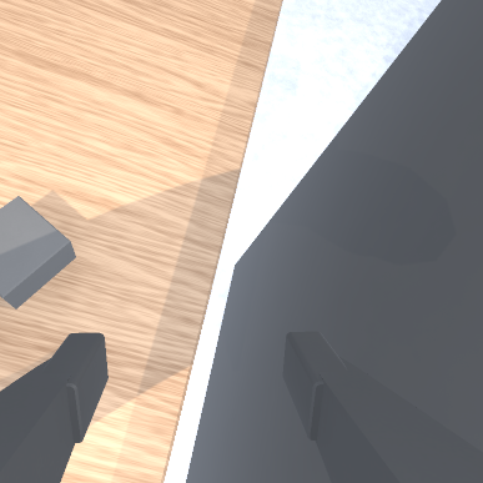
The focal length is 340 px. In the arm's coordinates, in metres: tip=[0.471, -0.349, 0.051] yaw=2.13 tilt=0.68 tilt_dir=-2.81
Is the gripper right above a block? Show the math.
Block: at (14, 251)
Going straight down, the gripper lands at: (164, 377)
Offset right in the picture ≈ -0.082 m
Offset up in the picture ≈ 0.061 m
Picture right, in the arm's axes = (cos(yaw), sin(yaw)) = (cos(2.13), sin(2.13)) = (-0.531, 0.848)
Picture up, in the arm's axes = (-sin(yaw), cos(yaw)) = (-0.848, -0.531)
Move = offset right × picture right + offset up × picture up = -0.082 × (-0.531, 0.848) + 0.061 × (-0.848, -0.531) = (-0.008, -0.102) m
Goal = tip + move = (0.471, -0.349) + (-0.008, -0.102) = (0.463, -0.451) m
Distance to move = √((-0.008)² + (-0.102)²) = 0.102 m
Lined up (within 0.02 m)? 0.102 ≥ 0.02, so no
